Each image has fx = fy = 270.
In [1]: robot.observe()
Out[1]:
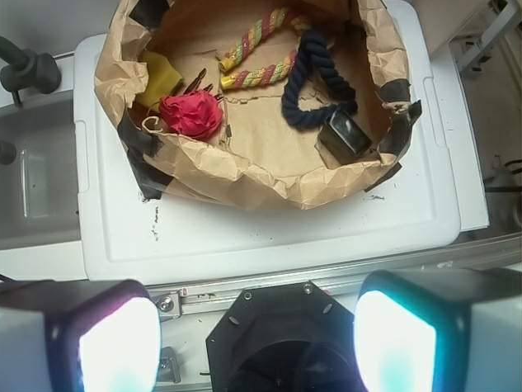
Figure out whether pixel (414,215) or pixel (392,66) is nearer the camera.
pixel (392,66)
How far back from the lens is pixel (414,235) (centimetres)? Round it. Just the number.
29
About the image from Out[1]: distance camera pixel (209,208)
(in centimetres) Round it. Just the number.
29
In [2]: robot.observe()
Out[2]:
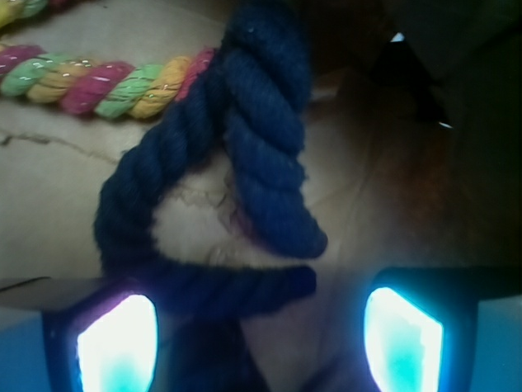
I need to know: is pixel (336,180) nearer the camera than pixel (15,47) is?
No.
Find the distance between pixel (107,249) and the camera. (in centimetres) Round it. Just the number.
8
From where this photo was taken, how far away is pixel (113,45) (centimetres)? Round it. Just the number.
9
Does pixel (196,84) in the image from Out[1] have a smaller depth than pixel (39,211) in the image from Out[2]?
No.
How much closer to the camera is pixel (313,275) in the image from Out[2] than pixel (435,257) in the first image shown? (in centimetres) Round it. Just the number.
19
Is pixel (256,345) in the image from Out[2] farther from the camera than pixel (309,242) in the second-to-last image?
No.
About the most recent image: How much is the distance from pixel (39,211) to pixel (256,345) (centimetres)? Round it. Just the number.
9
